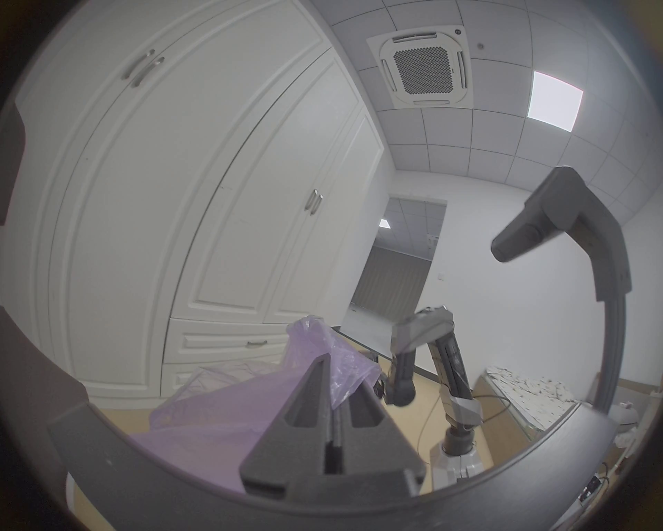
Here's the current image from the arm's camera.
1. Depth estimate for point <289, 108>, please.
0.528 metres.
2. ok so point <261, 333> and point <402, 147>, which one is further away from the camera in this shot
Point <402, 147>.
3. So is point <263, 273> further from the camera than 1 metre, would you say? Reply YES or NO.
NO.
4. Tell me how far into the scene point <325, 199> sits, measured from the camera.
0.850 metres.
